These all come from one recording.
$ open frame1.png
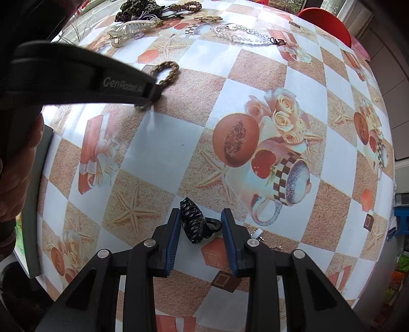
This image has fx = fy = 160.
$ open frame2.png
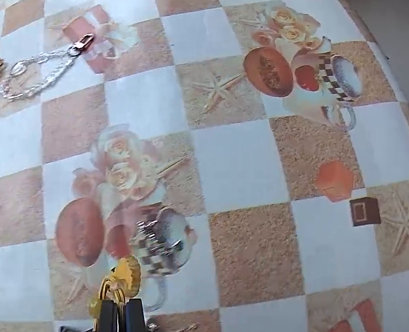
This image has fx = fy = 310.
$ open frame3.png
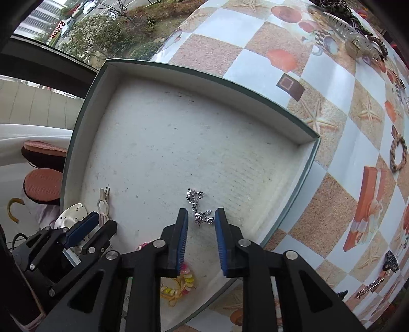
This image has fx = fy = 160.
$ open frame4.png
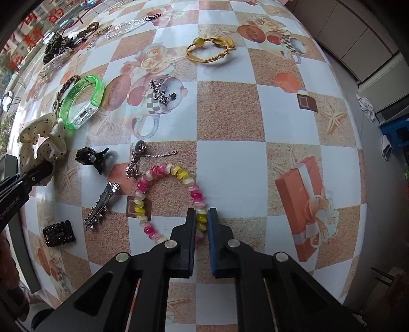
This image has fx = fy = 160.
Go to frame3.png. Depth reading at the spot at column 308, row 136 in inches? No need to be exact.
3 inches
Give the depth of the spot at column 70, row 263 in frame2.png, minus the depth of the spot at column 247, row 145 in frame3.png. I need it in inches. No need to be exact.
4 inches
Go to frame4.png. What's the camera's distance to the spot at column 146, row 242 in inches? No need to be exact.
5 inches
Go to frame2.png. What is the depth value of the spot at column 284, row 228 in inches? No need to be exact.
9 inches
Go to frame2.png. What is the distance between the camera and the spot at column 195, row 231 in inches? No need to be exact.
9 inches
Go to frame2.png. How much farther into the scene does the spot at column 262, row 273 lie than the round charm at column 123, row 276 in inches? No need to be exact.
3 inches
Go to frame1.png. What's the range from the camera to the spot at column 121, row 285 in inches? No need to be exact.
5 inches
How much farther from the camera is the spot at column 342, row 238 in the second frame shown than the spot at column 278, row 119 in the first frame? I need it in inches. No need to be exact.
3 inches
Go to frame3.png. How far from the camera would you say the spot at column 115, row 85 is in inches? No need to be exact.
6 inches
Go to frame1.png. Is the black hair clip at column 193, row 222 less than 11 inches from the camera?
yes
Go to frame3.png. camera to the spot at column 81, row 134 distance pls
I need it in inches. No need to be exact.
6 inches
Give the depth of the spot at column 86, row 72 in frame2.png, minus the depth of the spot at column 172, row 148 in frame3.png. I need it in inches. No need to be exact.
5 inches
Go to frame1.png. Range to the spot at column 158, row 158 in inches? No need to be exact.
6 inches
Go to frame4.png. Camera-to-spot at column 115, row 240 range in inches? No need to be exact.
5 inches
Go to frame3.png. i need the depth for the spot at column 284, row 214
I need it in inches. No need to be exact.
3 inches
